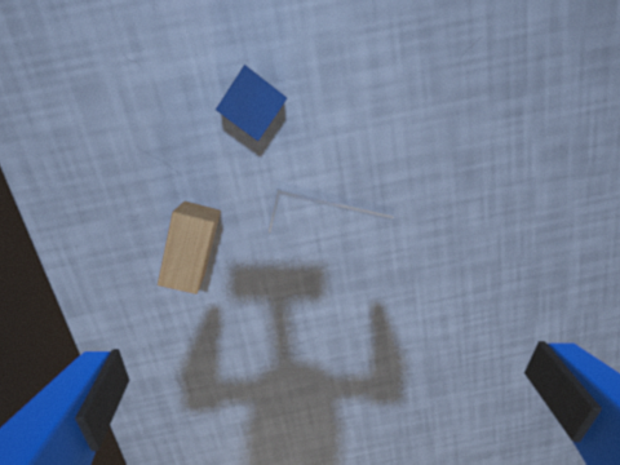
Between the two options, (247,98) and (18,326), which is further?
(18,326)

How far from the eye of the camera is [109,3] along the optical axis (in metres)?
0.200

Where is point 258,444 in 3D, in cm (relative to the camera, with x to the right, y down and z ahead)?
(-4.4, 18.1, 30.0)

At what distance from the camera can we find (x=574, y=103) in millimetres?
254

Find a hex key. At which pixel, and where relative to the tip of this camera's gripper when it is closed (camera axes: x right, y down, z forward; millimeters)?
[319,200], offset (2, -55, 153)

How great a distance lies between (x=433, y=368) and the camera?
30.1 centimetres

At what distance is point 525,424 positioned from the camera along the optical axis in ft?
1.084

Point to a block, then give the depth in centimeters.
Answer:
[187,247], 20.9 centimeters

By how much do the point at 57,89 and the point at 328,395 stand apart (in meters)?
0.293

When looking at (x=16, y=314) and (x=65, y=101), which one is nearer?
(x=65, y=101)

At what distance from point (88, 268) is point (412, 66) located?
25.8 cm

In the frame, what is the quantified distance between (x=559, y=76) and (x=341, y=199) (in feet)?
0.543

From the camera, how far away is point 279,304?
0.267m

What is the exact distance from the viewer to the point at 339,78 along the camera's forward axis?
229 mm

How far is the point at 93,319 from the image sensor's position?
0.251 meters

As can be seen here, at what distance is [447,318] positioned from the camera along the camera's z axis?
0.289 meters

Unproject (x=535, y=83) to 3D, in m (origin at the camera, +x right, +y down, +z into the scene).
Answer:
(0.149, -0.100, 0.247)

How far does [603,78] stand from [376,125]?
0.157m
